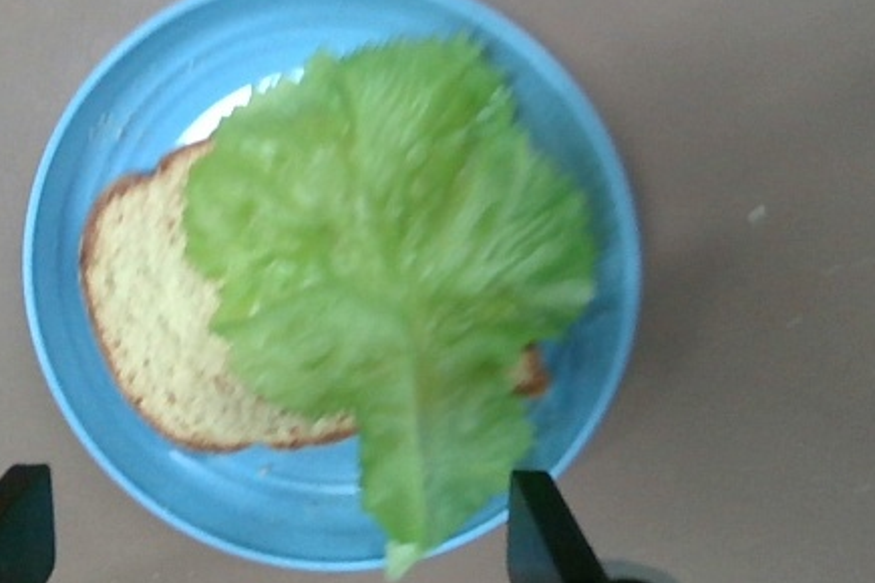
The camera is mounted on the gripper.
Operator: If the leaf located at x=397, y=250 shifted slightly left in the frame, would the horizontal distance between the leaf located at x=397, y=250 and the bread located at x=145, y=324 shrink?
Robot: Yes
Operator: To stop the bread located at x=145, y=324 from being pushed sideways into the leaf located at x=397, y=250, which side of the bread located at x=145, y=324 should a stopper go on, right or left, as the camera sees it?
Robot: Right
